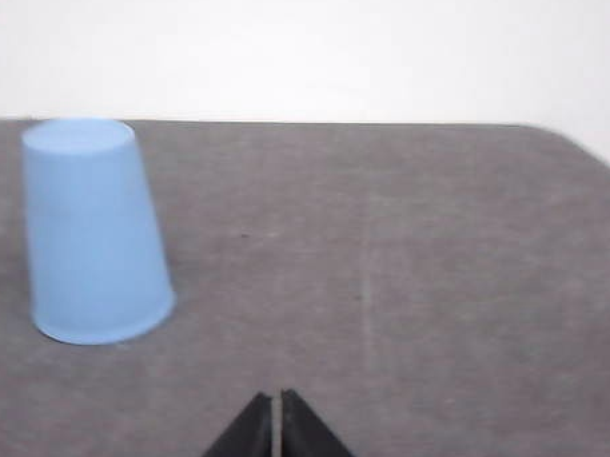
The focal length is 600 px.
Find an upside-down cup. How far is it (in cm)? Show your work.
Position in the image: (94, 231)
Opposite edges: (90, 119), (106, 343)
Size in the image = √((106 − 90)² + (343 − 119)²) = 225 px
Physical size ≈ 12.4 cm
Distance from the camera = focal length × physical size ÷ size in the image = 600 × 12.4 ÷ 225 = 33.1 cm
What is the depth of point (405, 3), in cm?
64.6
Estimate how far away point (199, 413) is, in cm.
29.6
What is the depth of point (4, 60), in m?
0.662
